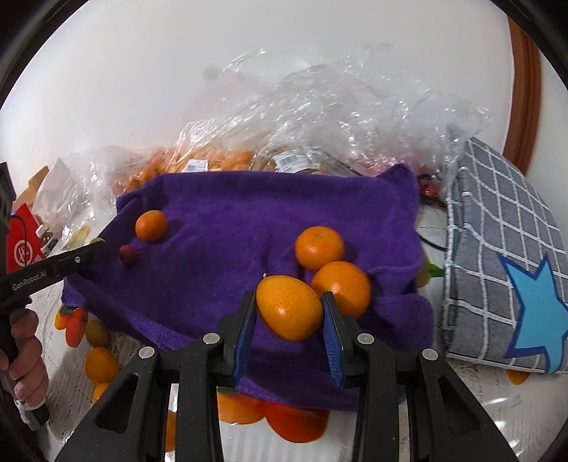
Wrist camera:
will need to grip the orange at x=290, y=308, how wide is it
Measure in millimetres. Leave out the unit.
29
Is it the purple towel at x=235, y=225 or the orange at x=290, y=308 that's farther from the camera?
purple towel
